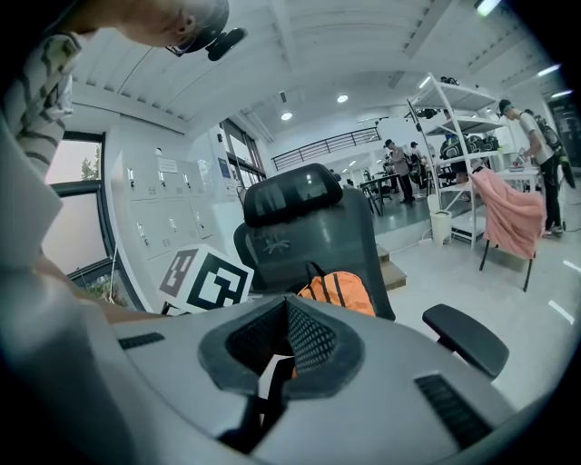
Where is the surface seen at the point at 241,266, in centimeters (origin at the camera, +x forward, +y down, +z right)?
(14.7, 4.0, -5.3)

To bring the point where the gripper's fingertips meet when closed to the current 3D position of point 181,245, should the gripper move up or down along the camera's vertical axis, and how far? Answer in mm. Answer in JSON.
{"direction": "down", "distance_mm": 79}

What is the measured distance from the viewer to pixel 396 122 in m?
3.621

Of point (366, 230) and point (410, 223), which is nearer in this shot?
point (366, 230)

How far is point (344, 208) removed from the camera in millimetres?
476

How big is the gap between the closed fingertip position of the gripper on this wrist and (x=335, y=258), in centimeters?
40.7

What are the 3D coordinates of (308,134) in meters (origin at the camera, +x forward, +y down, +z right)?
(4.272, -3.389, 0.714)

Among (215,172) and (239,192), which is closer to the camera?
(215,172)

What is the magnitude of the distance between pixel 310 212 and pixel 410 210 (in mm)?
2701

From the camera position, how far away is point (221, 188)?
8.032 feet

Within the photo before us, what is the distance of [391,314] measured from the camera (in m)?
0.375

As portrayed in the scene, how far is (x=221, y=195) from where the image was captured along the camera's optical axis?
7.902 ft

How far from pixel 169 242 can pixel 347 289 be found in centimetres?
127.2

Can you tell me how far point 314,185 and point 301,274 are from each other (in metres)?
0.319

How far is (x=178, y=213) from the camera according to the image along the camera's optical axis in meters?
1.054

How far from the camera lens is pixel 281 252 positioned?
50.2 centimetres

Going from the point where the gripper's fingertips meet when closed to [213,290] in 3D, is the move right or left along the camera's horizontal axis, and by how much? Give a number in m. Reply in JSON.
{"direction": "left", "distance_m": 0.063}

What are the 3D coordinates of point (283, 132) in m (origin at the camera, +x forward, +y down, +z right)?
(4.333, -3.543, -0.155)

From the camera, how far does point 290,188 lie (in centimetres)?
47.3

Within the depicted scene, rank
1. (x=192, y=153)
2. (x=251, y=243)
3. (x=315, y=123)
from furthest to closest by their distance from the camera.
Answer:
(x=315, y=123)
(x=192, y=153)
(x=251, y=243)

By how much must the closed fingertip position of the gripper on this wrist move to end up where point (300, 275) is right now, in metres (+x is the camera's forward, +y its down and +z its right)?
(0.380, 0.112, 0.051)

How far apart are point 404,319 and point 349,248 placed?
92.1 cm

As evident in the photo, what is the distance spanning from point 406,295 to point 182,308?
1475 millimetres

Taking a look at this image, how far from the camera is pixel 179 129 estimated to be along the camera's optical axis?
1.487m

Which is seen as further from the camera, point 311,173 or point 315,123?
point 315,123

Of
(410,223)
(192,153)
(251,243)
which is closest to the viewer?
(251,243)

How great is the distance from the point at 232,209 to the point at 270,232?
159.1 cm
